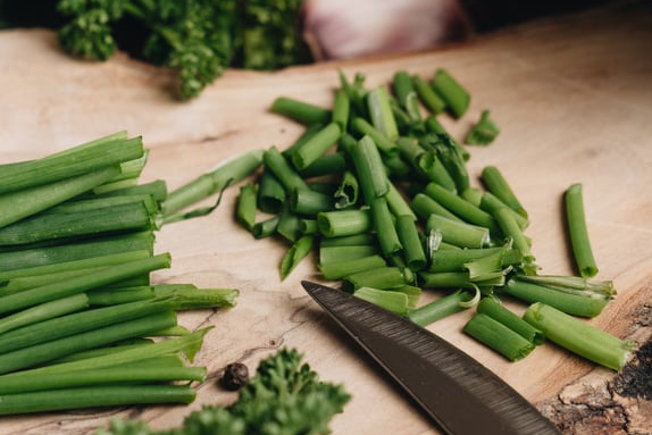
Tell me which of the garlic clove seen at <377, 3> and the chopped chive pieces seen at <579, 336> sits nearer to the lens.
the chopped chive pieces

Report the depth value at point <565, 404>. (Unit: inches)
12.7in

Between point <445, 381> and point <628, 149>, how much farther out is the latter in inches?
2.6in

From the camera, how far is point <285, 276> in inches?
13.6in

